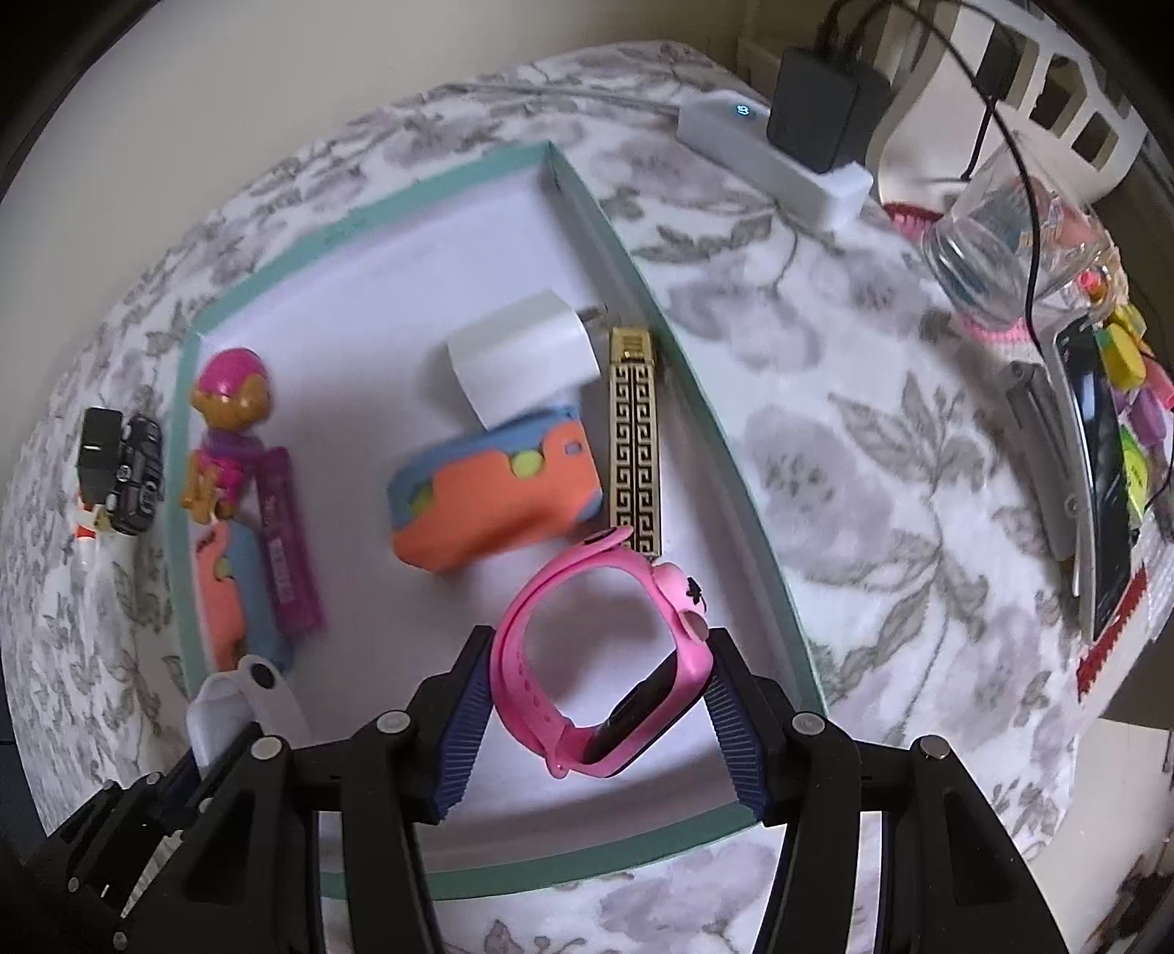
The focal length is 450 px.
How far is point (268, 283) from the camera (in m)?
0.17
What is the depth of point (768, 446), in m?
0.16
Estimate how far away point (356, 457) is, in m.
0.17
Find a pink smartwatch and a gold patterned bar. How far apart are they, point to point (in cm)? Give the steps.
Pink smartwatch: pixel (610, 646), depth ≈ 14.5 cm
Gold patterned bar: pixel (635, 440), depth ≈ 13.8 cm
Offset across the image ≈ 6.7 cm
Depth offset = 14.5 − 13.8 = 0.7 cm
Total distance = √(offset across the image² + depth offset²) = √(6.7² + 0.7²) = 6.7 cm
